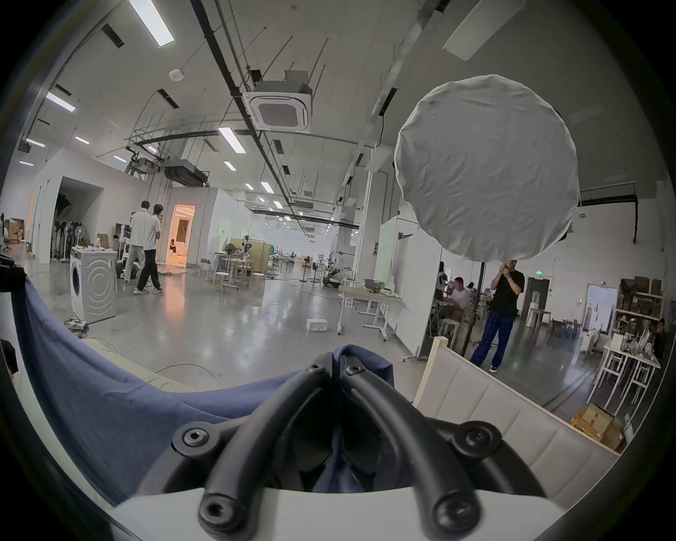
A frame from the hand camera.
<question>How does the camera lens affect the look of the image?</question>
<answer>Fisheye distortion with dark, rounded corners</answer>
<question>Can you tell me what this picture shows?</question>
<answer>A wide fisheye view from a black gripper holding blue cloth in a large indoor workspace, with people, tables and equipment in the background.</answer>
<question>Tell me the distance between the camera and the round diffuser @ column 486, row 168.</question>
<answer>From the lens, the round diffuser @ column 486, row 168 is about 0.56 m away.</answer>
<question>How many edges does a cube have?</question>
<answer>Twelve edges</answer>
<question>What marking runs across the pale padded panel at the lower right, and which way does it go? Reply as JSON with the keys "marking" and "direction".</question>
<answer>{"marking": "seam lines", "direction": "roughly vertical"}</answer>
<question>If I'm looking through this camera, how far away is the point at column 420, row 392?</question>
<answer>The distance between the lens and the point at column 420, row 392 is 0.81 m.</answer>
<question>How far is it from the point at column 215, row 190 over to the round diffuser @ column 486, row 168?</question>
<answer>The point at column 215, row 190 and the round diffuser @ column 486, row 168 sit about 7.48 m from each other.</answer>
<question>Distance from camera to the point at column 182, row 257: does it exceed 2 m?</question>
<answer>Yes.</answer>
